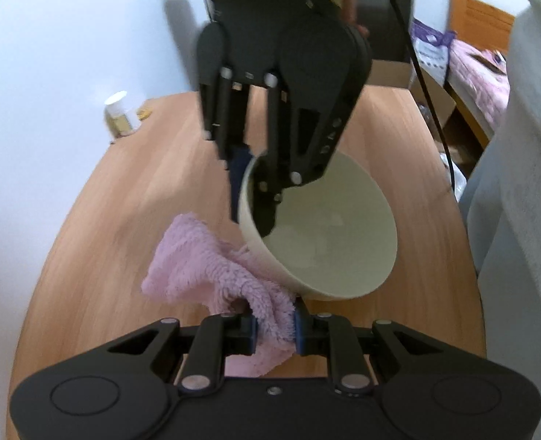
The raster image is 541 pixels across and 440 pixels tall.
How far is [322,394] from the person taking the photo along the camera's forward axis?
0.169ft

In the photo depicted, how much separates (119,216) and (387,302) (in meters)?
0.287

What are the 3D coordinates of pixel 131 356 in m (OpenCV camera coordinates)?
(-0.041, 0.038, 0.064)

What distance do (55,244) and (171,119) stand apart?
255 mm

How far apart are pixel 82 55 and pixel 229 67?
0.365m

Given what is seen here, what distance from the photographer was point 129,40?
38.8cm

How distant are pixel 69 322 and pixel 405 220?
0.347 metres

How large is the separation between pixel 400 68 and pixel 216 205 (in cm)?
142.5

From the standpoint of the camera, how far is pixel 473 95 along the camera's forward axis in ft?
3.840

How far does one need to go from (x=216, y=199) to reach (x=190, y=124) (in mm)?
166

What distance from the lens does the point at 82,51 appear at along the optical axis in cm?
28.9

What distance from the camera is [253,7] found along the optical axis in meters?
0.102

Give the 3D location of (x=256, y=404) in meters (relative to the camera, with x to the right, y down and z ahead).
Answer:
(-0.003, 0.039, 0.048)

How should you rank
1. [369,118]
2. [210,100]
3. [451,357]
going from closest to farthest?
[451,357], [210,100], [369,118]

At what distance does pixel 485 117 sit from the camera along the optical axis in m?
1.067

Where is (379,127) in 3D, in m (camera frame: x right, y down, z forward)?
(0.140, -0.122, 0.321)

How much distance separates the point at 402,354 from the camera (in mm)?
65

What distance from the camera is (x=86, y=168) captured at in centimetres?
34.5

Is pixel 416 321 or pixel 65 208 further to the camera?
pixel 65 208

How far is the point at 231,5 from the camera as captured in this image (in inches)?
4.24

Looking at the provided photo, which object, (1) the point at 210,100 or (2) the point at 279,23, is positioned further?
(1) the point at 210,100

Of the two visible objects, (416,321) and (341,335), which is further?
(416,321)

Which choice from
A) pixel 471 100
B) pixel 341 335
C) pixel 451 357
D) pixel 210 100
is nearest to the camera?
pixel 451 357
